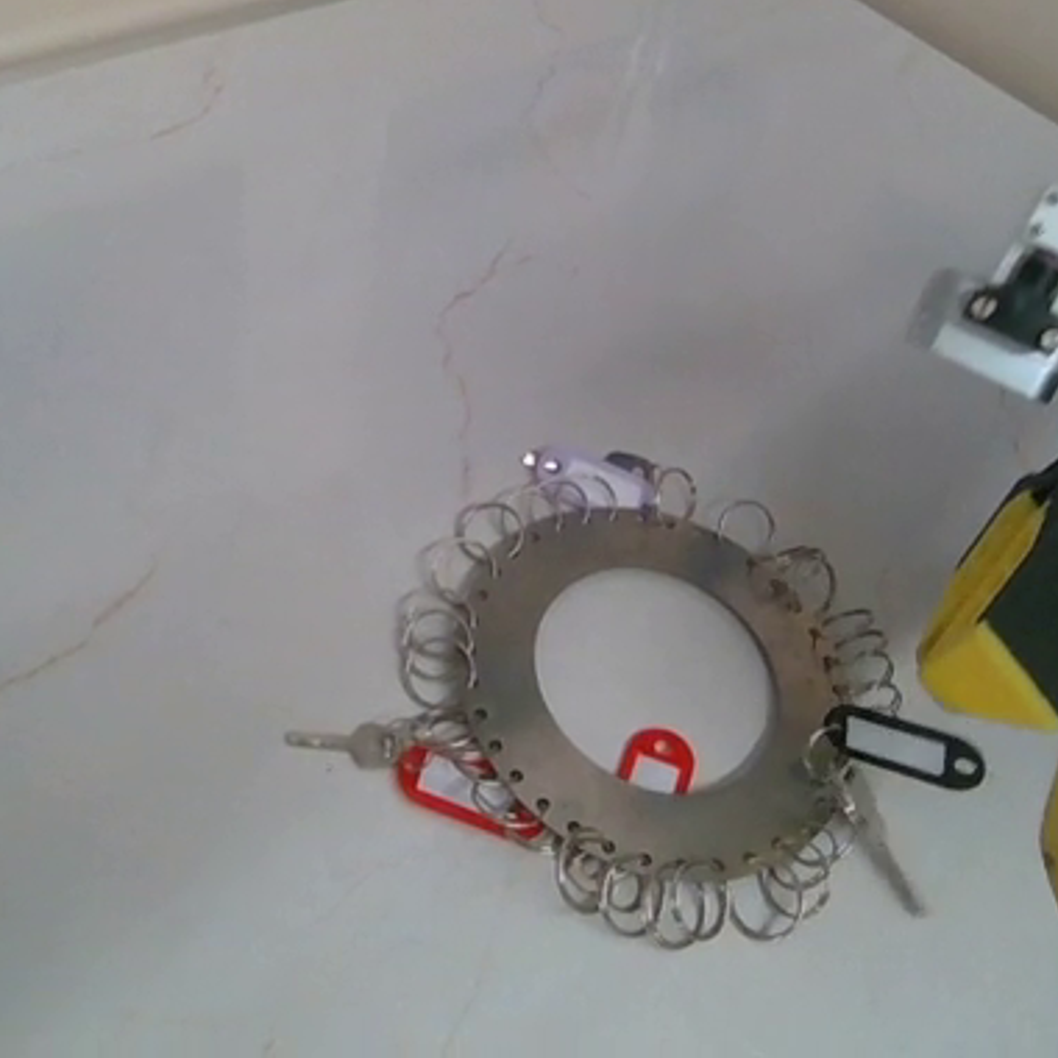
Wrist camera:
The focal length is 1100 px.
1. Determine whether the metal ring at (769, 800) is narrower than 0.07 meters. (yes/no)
no
